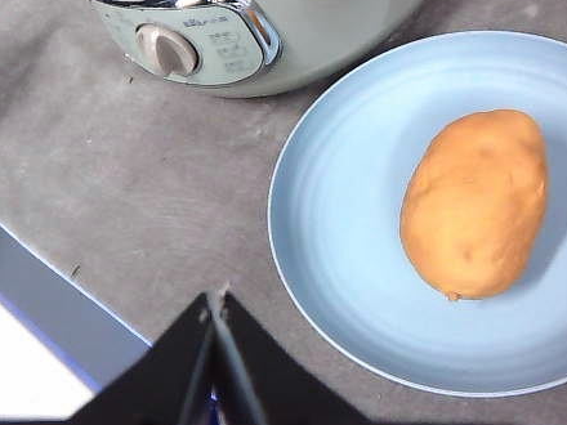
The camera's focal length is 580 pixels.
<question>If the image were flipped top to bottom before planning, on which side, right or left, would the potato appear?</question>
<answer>right</answer>
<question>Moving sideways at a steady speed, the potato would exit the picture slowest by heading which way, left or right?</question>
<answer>left</answer>
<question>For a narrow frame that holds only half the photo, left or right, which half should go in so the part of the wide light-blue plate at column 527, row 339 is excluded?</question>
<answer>left</answer>
